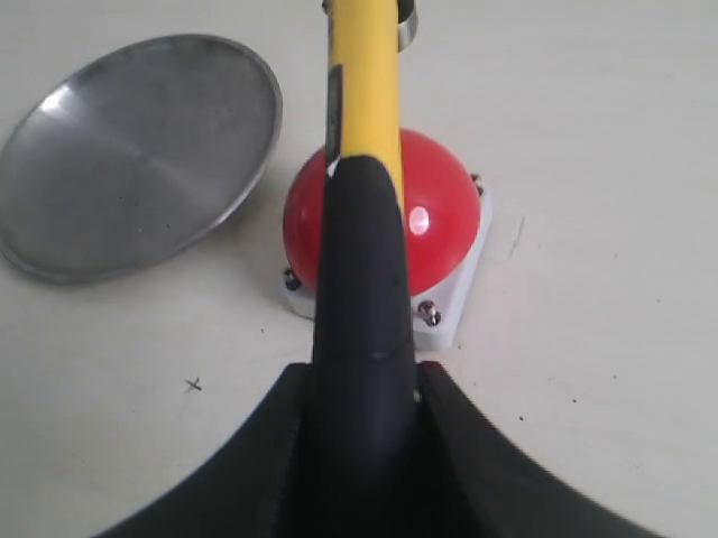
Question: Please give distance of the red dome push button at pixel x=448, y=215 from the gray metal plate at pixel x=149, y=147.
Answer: 9.5 inches

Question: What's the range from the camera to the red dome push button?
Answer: 9.1 inches

